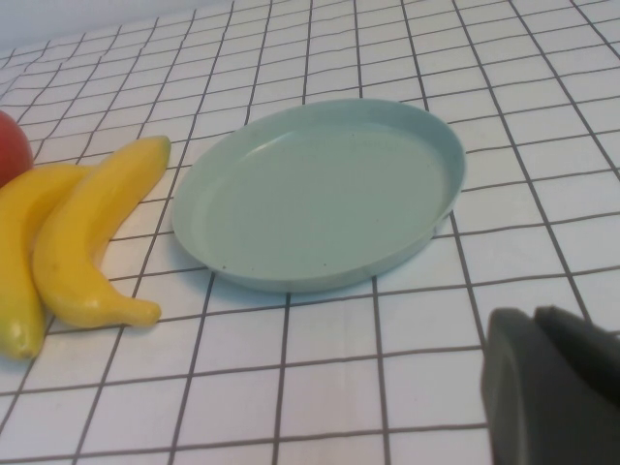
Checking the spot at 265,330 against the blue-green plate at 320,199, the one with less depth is the spot at 265,330.
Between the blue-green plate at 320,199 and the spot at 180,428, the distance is 0.180 m.
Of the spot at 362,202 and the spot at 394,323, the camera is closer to the spot at 394,323.
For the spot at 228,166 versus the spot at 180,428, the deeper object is the spot at 228,166.
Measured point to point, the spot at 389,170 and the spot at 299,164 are 0.071 m apart.
